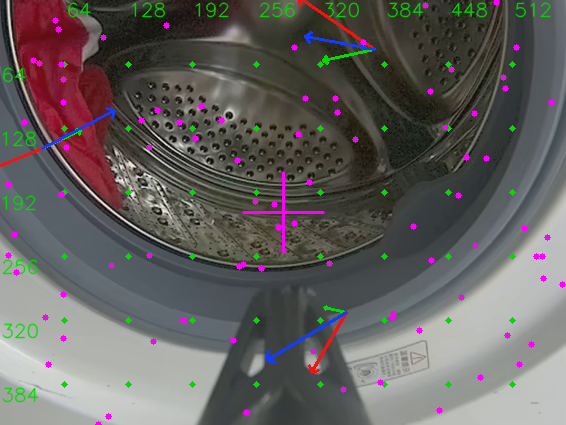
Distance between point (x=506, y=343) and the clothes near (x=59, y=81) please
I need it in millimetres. Approximately 367 millimetres.
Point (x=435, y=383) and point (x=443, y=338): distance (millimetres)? Approximately 38 millimetres.
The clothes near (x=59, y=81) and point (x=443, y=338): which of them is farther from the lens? The clothes near (x=59, y=81).
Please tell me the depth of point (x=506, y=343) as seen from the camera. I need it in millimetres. Approximately 352 millimetres.
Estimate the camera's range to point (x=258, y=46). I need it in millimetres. Approximately 661 millimetres.
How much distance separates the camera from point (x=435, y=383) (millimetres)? Approximately 374 millimetres.
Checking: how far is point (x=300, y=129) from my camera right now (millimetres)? Approximately 707 millimetres.
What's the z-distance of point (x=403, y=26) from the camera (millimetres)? Approximately 635 millimetres.
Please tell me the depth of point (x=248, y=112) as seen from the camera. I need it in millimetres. Approximately 701 millimetres.
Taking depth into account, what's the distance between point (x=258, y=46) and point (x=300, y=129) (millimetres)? Approximately 112 millimetres.
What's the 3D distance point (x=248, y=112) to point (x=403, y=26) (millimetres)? Approximately 207 millimetres.
